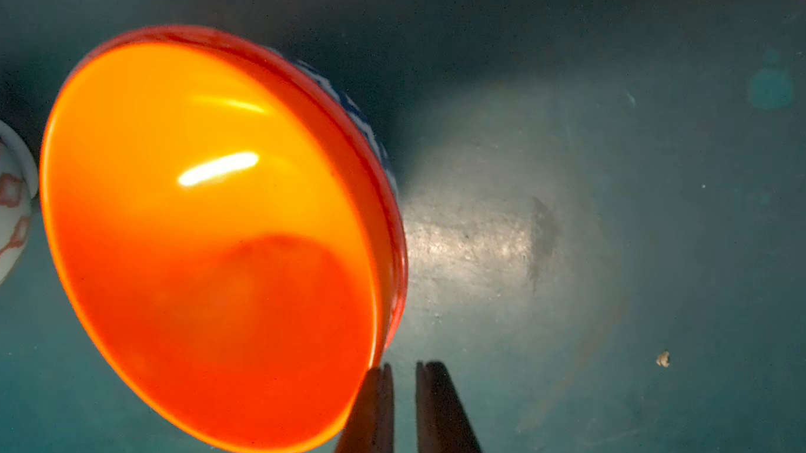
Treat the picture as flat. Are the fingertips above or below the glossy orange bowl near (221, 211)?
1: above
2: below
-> 2
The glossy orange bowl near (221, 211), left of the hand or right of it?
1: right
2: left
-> 2
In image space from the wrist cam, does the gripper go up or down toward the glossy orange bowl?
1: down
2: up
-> 2
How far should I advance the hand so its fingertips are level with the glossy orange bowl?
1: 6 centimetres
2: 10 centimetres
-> 1
